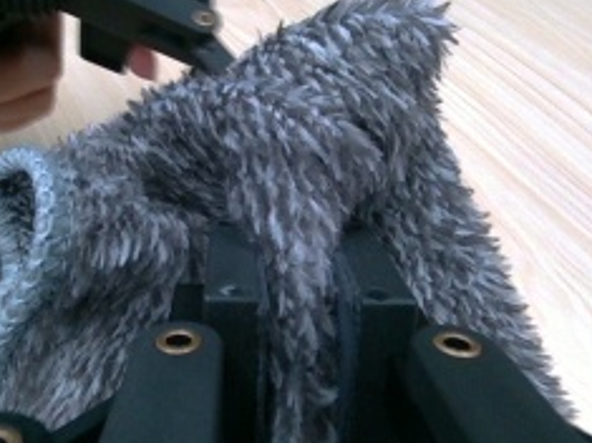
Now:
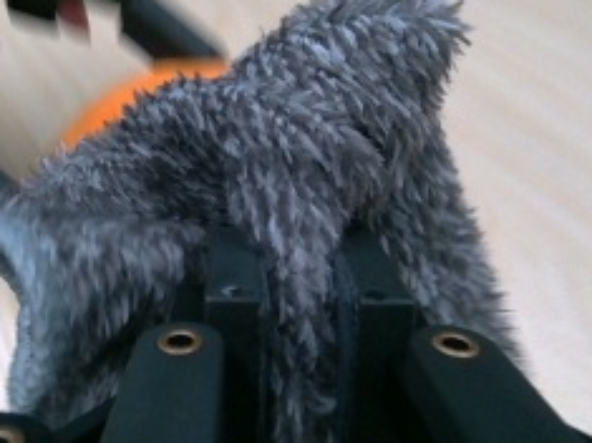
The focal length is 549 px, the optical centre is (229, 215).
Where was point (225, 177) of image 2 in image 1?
moved
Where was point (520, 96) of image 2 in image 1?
[553, 137]
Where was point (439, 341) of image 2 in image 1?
on the gripper
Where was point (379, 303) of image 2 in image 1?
on the gripper
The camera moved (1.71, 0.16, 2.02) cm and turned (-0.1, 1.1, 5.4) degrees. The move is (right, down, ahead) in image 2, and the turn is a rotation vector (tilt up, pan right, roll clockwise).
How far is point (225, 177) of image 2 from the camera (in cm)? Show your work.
Same point in image 1: it moved, so can't triangulate
Estimated depth ≈ 8.9 cm
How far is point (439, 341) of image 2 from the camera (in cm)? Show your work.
Same point in image 1: it moves with the camera, so can't triangulate
Estimated depth ≈ 7.1 cm
